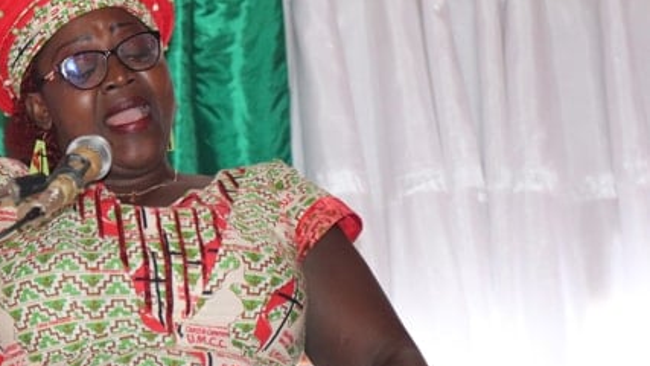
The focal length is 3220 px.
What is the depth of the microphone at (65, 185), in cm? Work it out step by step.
Edge pixels: (101, 136), (29, 225)
Actual size parallel to the image plane ≈ 12.4 cm
Apparent size = √((101 - 29)² + (225 - 136)²) = 114 px
Depth = focal length · actual size / apparent size = 3220 · 12.4 / 114 = 350.2 cm
